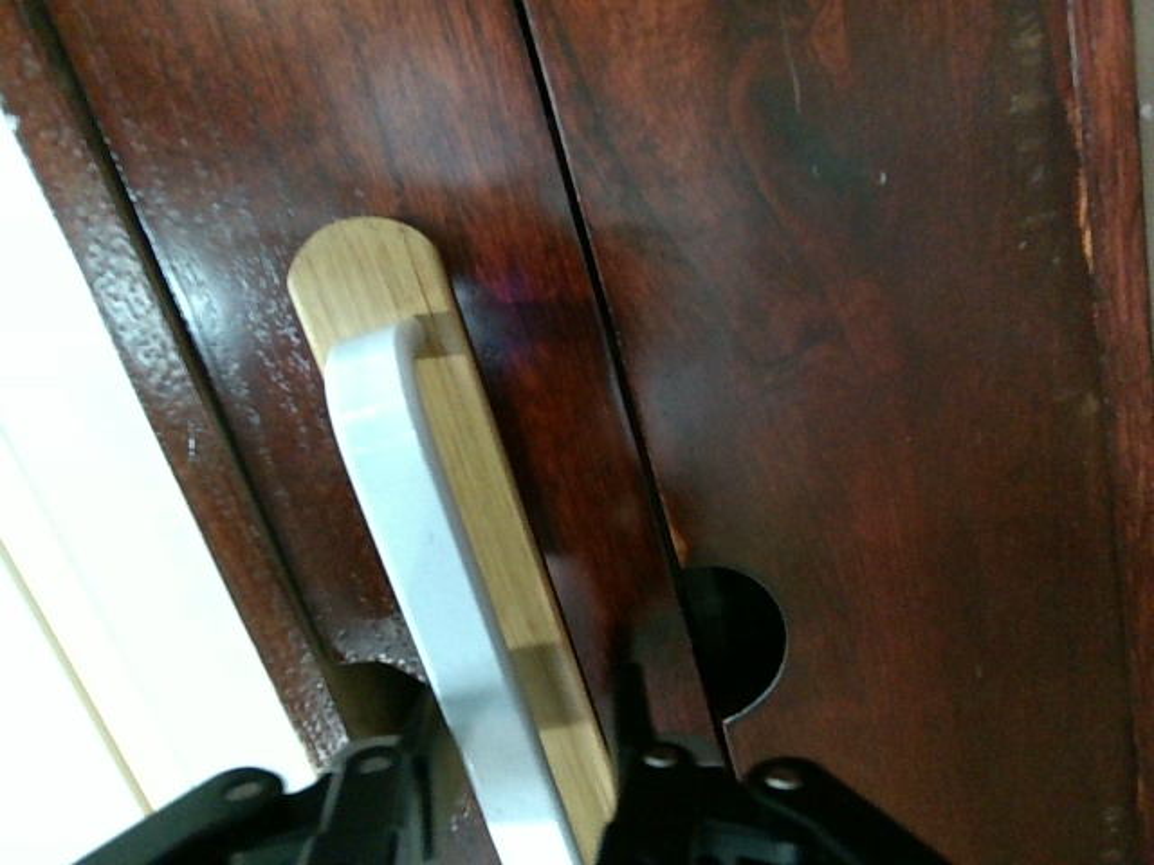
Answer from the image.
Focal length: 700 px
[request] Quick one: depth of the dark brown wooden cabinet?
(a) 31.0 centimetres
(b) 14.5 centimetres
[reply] (b) 14.5 centimetres
